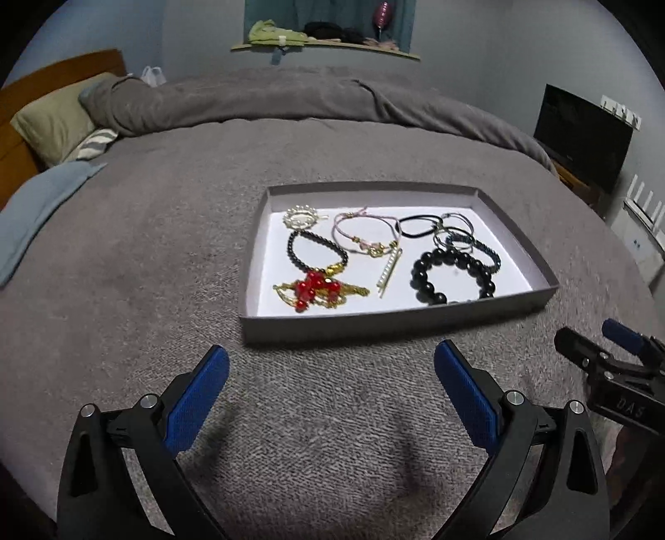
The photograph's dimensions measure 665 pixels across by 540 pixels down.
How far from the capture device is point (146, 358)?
150 millimetres

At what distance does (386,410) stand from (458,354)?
2.97 inches

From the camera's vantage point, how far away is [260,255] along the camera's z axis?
237 mm

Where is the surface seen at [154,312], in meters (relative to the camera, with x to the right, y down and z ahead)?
(-0.159, 0.034, 0.188)

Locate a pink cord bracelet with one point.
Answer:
[363, 232]

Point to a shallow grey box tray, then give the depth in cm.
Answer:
(374, 322), 16.7 cm

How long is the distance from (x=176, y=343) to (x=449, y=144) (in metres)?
0.725

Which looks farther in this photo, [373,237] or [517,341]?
[373,237]

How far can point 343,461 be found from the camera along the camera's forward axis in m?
0.120

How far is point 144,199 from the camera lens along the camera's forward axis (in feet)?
1.078

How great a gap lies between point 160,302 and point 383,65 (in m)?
2.453

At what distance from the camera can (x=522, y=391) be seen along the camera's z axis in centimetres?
14.6

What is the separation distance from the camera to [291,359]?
0.172 meters

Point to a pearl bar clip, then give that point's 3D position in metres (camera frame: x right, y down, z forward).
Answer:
[388, 270], at (0.053, -0.004, 0.238)

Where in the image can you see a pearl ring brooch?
(299, 218)

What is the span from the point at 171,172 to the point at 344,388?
48.2 centimetres

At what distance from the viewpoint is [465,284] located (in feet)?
0.748

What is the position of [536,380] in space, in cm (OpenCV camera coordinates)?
(17.2, 9.0, 15.1)

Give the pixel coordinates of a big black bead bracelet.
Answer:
(450, 276)

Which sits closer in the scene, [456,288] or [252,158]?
[456,288]

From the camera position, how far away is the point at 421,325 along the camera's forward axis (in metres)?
0.178
